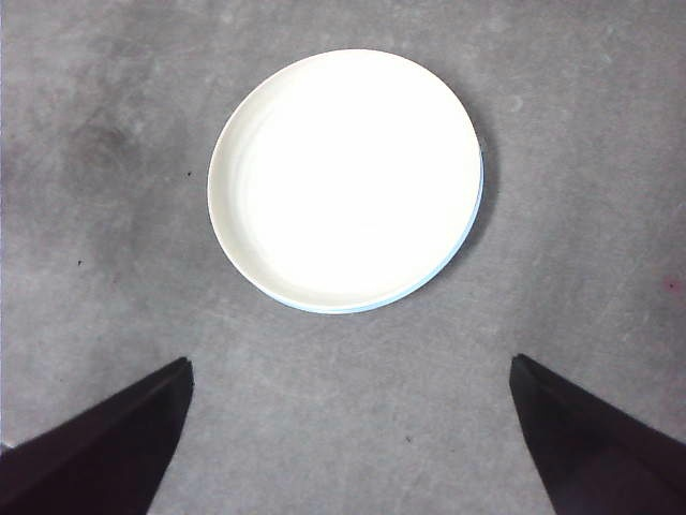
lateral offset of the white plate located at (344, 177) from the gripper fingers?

To line the gripper up with the white plate, it needs to move 0.006m left.

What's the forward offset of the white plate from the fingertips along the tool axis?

The gripper's remaining advance to be level with the white plate is 0.272m.

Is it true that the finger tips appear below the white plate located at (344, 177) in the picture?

Yes.

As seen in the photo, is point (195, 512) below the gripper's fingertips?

Yes.

